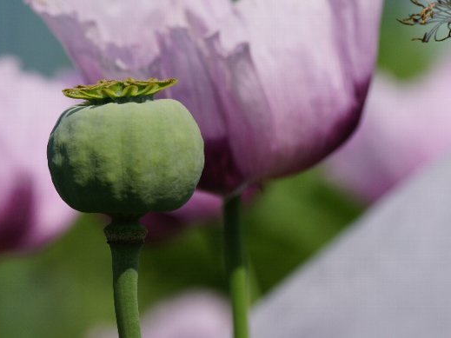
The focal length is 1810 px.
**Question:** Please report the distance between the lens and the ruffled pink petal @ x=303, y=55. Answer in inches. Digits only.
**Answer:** 21.6

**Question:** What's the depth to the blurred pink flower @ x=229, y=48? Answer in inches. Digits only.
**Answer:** 21.2

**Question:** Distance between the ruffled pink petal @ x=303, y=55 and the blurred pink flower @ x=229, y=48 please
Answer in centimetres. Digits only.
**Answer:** 2.5

